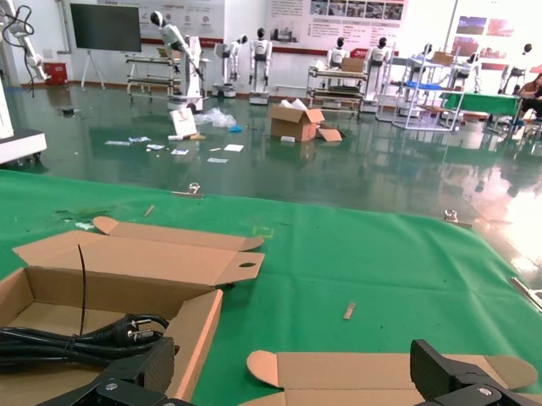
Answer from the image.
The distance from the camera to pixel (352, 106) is 5.5 m.
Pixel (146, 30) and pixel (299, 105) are 3.1 m apart.
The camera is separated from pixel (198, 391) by 0.3 m.
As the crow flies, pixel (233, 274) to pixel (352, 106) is 5.5 m.
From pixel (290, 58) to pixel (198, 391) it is 5.8 m.
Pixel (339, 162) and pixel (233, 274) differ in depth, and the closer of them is pixel (233, 274).
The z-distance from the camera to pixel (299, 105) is 4.1 m.
